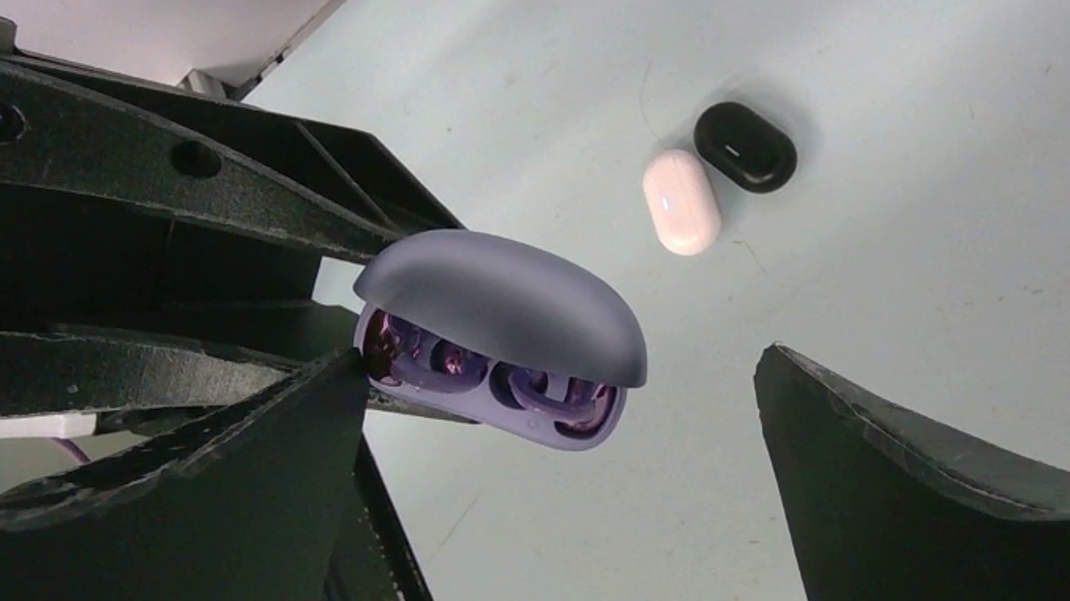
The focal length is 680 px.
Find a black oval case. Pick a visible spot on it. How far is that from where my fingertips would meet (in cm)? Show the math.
Where the fingertips would meet: pixel (562, 358), depth ≈ 14.9 cm
Black oval case: pixel (742, 144), depth ≈ 40.0 cm
Ahead = object depth - fingertip depth = 40.0 - 14.9 = 25.1 cm
Right of the fingertips ≈ 10.6 cm
Down from the fingertips ≈ -9.8 cm
Distance = √(ahead² + right² + down²) = √(25.1² + 10.6² + (-9.8)²) = 29.0 cm
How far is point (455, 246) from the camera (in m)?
0.142
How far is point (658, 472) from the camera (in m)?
0.419
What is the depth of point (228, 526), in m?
0.087
